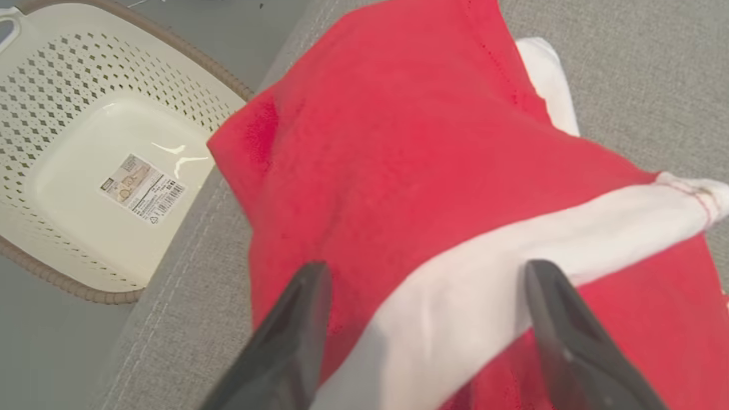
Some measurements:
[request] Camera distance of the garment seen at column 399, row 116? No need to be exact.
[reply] 0.14 m
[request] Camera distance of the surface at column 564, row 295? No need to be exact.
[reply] 0.09 m
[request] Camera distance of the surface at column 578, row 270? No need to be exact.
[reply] 0.11 m
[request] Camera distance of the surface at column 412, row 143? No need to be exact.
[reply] 0.13 m
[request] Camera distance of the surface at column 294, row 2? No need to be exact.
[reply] 0.68 m
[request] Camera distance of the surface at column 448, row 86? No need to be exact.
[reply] 0.15 m
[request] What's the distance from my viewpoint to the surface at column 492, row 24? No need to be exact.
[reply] 0.19 m
